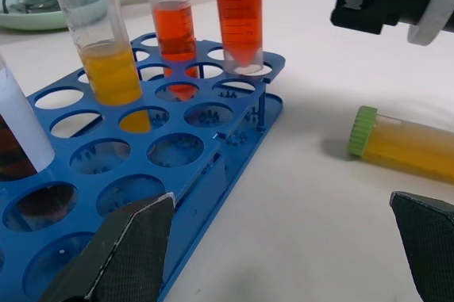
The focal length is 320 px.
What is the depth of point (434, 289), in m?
0.08
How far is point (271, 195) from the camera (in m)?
0.20
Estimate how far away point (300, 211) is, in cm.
18.8
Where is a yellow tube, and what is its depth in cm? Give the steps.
Location: (415, 148)
Edges: (425, 176), (439, 129)
Size in the image = sqrt((439 - 425)^2 + (176 - 129)^2) = 49 px
Real size: about 3.1 cm
Distance from the camera = focal length * real size / size in the image = 320 * 3.1 / 49 = 20.2 cm
